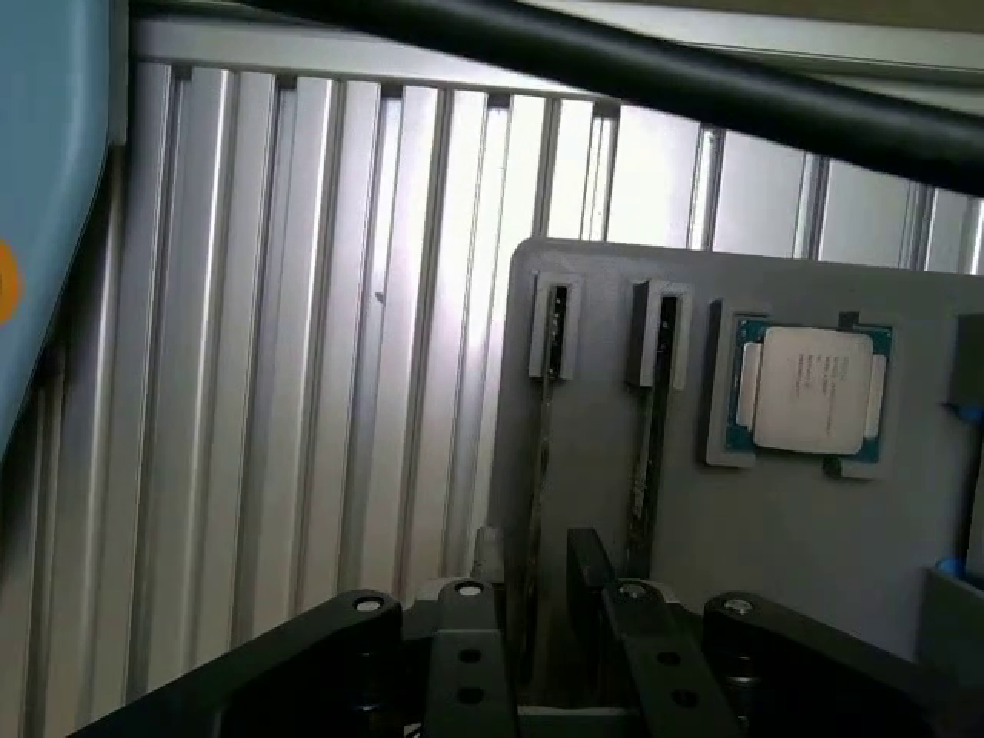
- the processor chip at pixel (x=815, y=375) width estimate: 3.7 cm
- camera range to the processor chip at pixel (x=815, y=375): 20.3 cm
